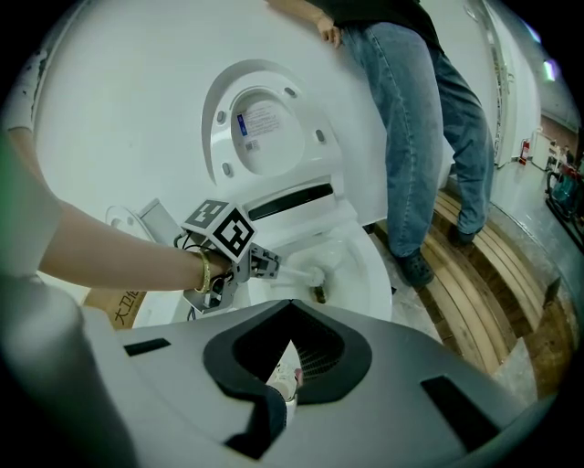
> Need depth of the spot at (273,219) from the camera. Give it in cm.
45.0 cm
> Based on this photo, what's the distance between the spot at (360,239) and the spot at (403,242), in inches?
10.2 in
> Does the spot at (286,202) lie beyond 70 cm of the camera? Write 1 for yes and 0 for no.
0
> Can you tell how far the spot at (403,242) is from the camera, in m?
0.471 m
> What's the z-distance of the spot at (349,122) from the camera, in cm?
47.2 cm
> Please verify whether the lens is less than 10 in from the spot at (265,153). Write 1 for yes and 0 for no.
0
